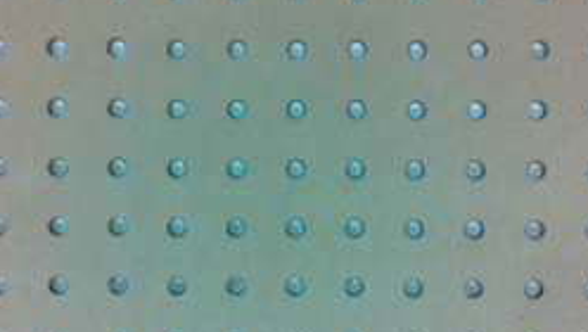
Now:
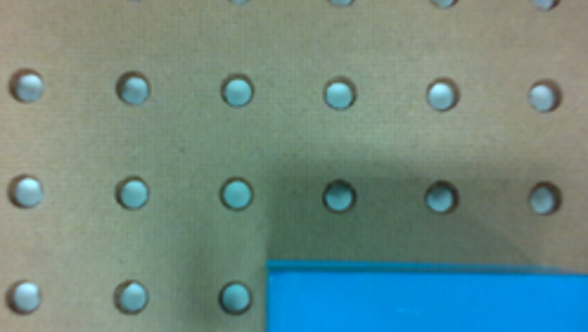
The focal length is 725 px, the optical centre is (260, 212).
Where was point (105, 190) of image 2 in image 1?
out of view
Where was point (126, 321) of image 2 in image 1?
out of view
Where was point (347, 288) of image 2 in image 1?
out of view
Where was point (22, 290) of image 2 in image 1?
out of view
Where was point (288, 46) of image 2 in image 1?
out of view
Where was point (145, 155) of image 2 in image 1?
out of view
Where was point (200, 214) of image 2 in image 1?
out of view
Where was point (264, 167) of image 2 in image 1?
out of view
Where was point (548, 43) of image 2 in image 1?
out of view
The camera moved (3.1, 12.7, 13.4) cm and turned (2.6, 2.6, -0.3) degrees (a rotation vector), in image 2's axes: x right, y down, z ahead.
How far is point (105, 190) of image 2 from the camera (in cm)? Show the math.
Match in image 1: out of view, so can't triangulate
Estimated depth ~ 17.6 cm
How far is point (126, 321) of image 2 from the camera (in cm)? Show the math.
Match in image 1: out of view, so can't triangulate
Estimated depth ~ 17.5 cm
